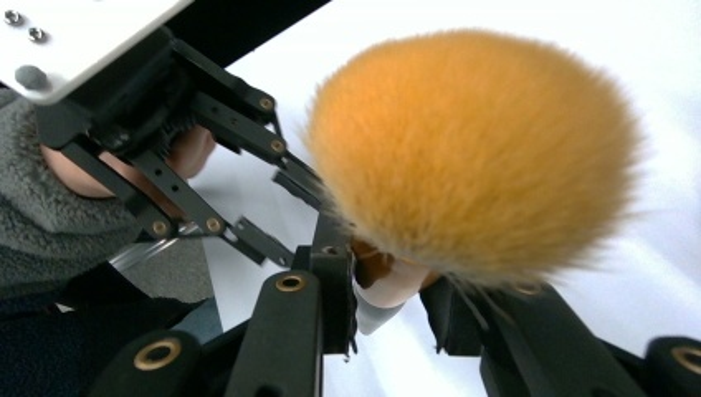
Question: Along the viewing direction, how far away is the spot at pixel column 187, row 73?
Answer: About 18.0 cm.

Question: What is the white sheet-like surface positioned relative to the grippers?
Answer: Underneath them

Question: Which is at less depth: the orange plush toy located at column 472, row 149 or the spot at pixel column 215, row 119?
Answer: The orange plush toy located at column 472, row 149.

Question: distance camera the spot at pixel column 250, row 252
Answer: About 17.4 cm.

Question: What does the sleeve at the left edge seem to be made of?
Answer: Grey fleece

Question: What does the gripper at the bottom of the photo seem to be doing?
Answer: Holding a fluffy brush-like object

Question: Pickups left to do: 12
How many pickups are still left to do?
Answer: There are 12 pickups left to do.

